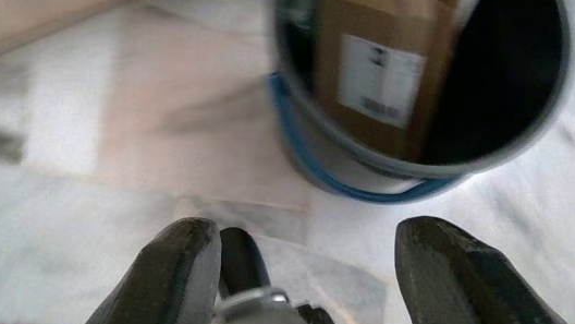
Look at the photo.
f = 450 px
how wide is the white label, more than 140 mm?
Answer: no
